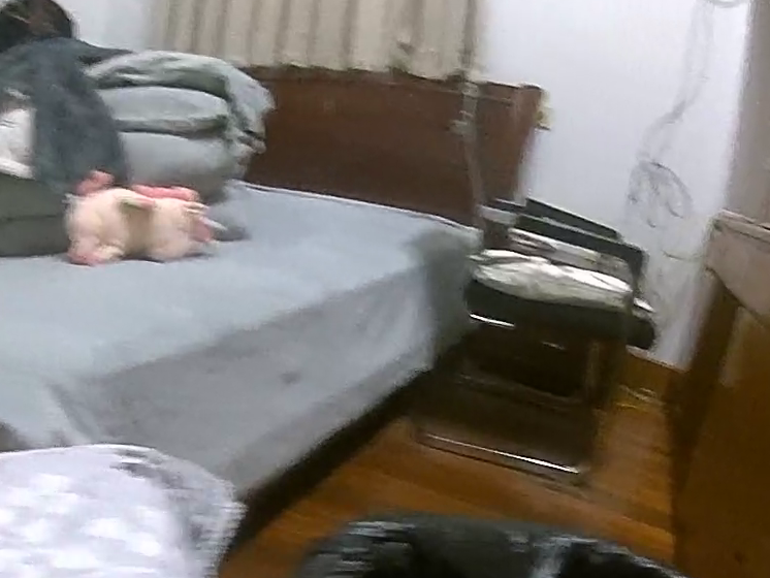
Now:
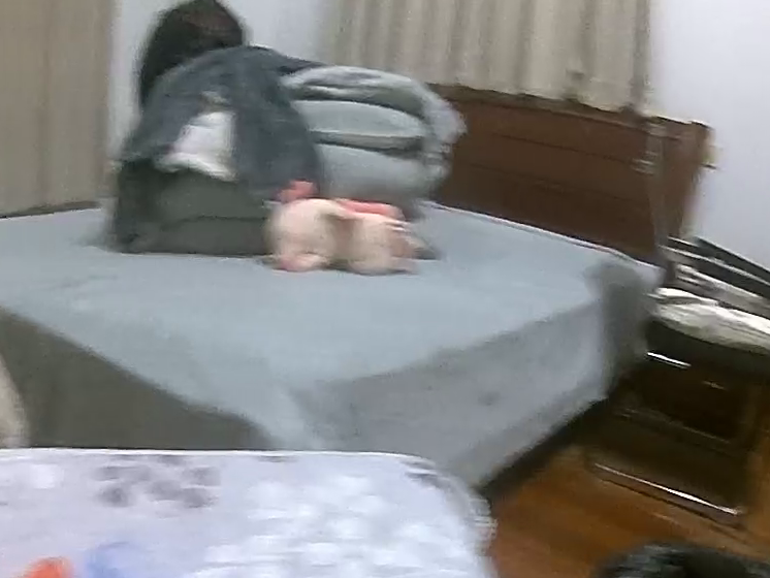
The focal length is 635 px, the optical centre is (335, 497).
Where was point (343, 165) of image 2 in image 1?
[145, 152]
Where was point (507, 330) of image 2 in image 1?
[306, 305]
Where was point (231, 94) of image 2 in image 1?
[33, 89]
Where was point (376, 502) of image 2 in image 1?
[74, 499]
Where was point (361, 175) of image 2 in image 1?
[164, 161]
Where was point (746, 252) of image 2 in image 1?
[580, 209]
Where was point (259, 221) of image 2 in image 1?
[59, 217]
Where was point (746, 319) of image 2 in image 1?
[575, 274]
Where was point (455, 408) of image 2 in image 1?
[250, 389]
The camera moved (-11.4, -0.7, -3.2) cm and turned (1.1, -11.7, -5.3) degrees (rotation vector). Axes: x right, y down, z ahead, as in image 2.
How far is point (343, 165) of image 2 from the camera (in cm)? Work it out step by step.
Match in image 1: (145, 152)
Lens distortion: too large to triangulate
Depth ≈ 132.3 cm
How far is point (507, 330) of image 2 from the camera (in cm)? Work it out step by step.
Match in image 1: (306, 305)
Lens distortion: too large to triangulate
Depth ≈ 111.5 cm
